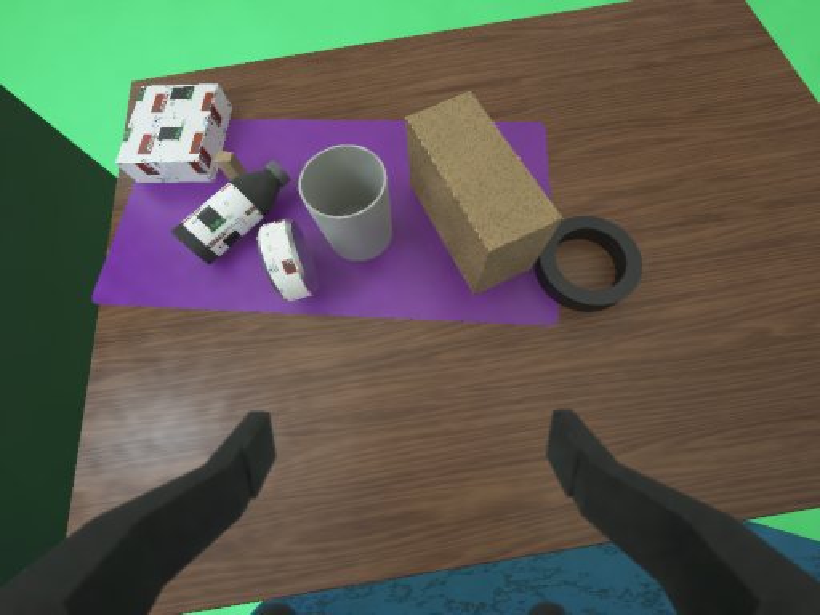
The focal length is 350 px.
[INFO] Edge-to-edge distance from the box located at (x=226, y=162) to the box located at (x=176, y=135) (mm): 31
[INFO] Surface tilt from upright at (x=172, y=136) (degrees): 90
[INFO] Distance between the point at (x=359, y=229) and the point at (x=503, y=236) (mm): 143
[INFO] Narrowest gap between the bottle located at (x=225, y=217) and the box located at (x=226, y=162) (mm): 10
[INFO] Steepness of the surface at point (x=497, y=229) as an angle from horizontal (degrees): 0
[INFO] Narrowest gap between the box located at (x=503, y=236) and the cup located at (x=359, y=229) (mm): 42
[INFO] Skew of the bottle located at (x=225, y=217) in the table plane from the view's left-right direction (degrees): 48
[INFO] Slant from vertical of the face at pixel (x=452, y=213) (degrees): 0
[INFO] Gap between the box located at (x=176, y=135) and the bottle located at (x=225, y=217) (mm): 56
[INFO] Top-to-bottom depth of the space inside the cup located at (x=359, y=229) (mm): 93
